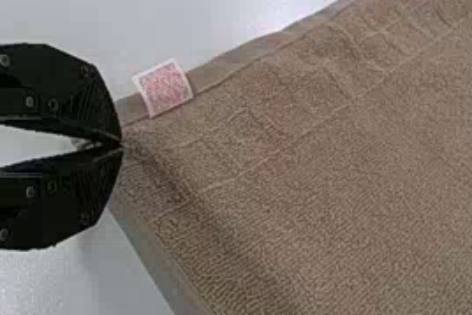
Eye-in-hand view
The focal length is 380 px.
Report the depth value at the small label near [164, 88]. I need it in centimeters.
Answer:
Approx. 22.7 centimeters.
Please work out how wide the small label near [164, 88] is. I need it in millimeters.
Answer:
Approx. 30 millimeters.
